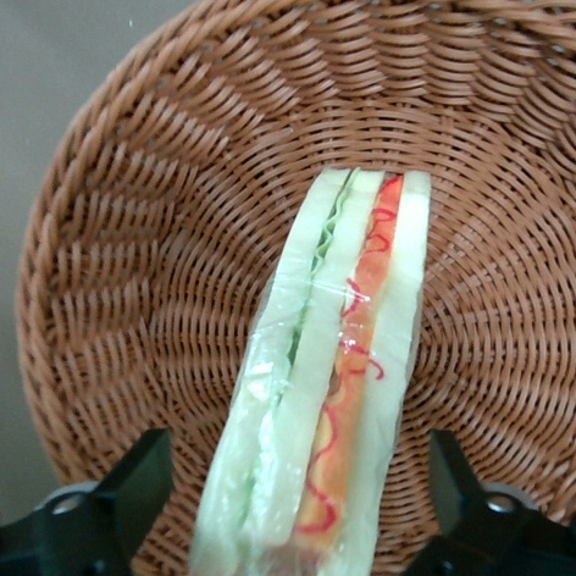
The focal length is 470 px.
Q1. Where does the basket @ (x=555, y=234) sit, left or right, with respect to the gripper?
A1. right

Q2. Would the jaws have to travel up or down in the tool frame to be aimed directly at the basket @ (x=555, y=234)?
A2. up

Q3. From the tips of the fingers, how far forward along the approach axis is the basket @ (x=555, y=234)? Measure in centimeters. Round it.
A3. roughly 6 cm

